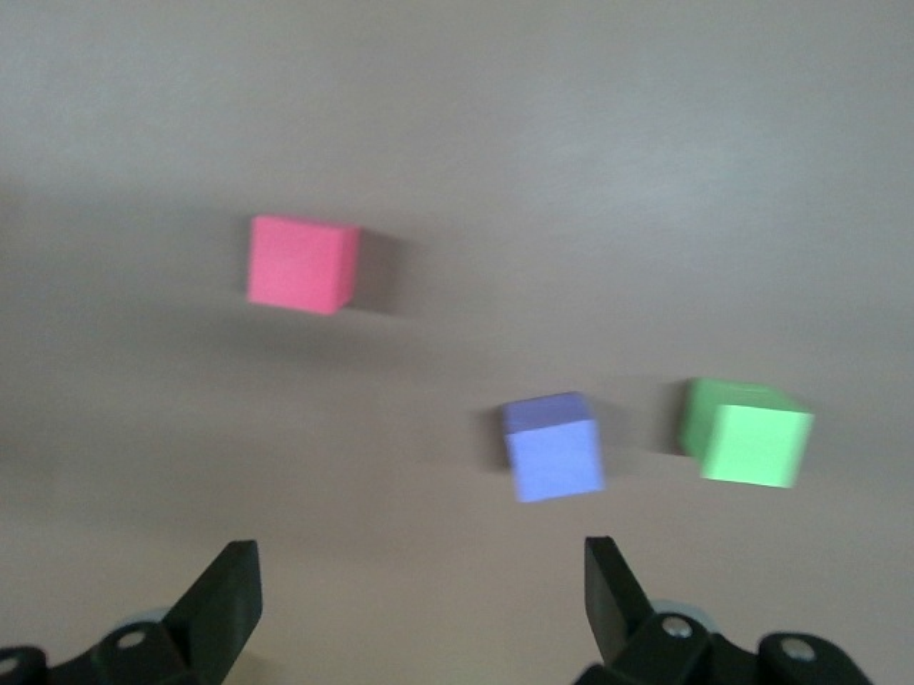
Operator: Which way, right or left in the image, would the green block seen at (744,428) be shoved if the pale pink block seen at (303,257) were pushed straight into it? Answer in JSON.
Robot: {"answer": "right"}
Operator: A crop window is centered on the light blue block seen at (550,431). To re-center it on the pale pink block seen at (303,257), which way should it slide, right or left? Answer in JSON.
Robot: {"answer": "left"}
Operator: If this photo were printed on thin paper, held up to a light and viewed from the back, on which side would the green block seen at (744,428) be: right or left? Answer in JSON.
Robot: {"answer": "left"}
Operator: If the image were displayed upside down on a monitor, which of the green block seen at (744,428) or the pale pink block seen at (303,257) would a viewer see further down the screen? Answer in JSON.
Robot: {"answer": "the pale pink block"}
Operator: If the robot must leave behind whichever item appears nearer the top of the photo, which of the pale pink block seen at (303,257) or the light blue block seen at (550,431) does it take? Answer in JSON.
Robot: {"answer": "the light blue block"}
